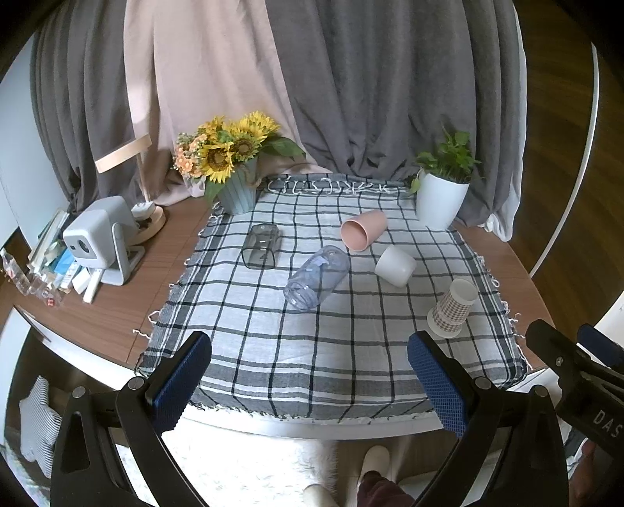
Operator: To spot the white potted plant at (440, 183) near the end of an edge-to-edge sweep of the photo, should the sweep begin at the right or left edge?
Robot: left
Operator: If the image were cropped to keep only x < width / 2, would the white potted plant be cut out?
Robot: yes
